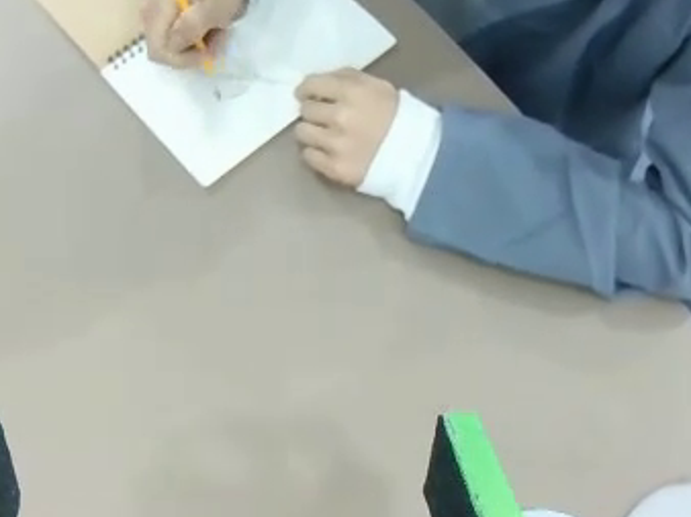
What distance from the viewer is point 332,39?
1.988ft

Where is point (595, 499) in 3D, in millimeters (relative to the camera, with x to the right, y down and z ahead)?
(188, 178, 513)

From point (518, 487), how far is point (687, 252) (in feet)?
0.692

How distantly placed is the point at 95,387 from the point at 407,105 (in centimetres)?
30.6

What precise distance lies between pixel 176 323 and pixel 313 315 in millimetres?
100

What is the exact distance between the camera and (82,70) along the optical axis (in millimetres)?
581

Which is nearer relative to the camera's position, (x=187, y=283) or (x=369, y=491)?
(x=369, y=491)

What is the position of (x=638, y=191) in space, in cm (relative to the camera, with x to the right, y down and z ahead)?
(22.1, -5.0, 52.8)

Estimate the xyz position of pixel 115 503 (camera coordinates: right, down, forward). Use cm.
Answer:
(-15.9, 17.3, 48.4)

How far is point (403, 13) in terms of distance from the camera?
2.046ft

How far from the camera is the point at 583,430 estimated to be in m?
0.528

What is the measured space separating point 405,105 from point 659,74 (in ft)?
0.675

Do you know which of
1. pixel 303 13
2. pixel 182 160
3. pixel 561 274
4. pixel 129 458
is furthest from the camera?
pixel 303 13

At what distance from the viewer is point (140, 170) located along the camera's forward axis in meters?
0.559

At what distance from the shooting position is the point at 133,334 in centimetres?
52.1

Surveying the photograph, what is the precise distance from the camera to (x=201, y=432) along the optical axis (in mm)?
505

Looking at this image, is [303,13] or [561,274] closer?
[561,274]

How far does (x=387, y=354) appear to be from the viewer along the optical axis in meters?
0.533

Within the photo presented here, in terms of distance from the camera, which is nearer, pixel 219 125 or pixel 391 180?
pixel 391 180

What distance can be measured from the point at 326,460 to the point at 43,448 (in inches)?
7.99

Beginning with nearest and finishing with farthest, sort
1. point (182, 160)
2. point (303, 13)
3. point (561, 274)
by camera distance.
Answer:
point (561, 274) → point (182, 160) → point (303, 13)

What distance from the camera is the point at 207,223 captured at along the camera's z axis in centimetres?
55.1

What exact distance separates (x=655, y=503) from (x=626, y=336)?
13.4cm
